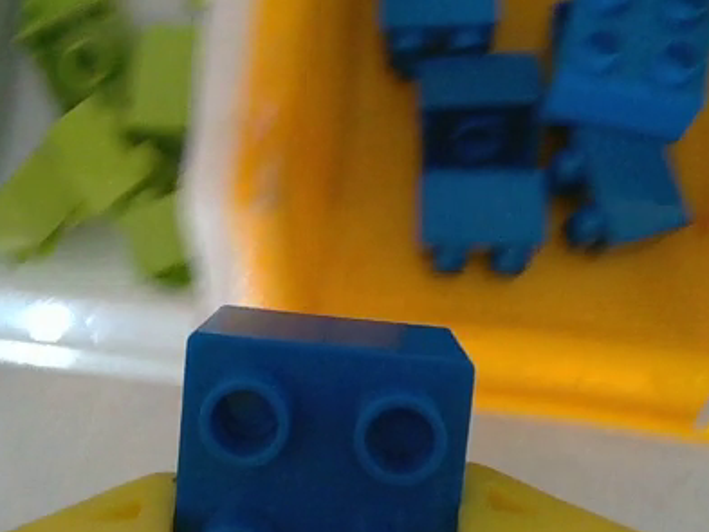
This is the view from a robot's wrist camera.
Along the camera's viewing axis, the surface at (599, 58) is 6 inches out.
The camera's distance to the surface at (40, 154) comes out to 8 inches.
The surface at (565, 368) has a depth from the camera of 7 inches.
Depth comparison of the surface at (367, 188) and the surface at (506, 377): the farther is the surface at (367, 188).
